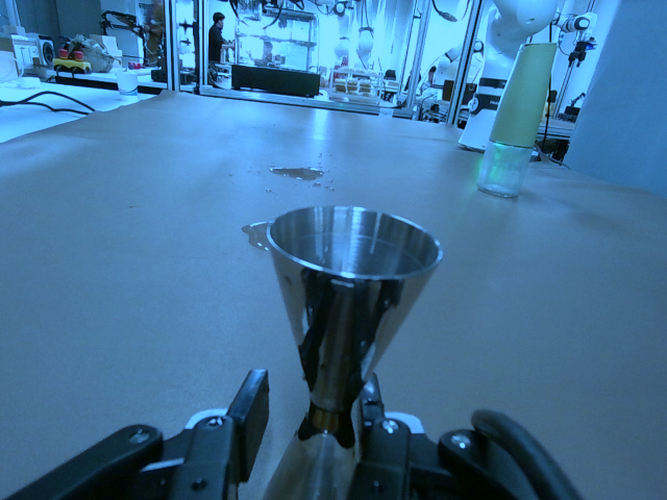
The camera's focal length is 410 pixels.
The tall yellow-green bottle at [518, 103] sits 63 cm from the camera.
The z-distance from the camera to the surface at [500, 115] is 65 cm.
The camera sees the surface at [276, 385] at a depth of 22 cm.
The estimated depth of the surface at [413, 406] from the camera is 21 cm.
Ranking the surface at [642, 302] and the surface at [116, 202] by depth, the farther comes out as the surface at [116, 202].
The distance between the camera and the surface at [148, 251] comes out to 34 cm.
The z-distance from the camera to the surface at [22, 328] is 23 cm.
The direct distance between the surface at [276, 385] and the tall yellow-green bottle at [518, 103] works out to 60 cm.
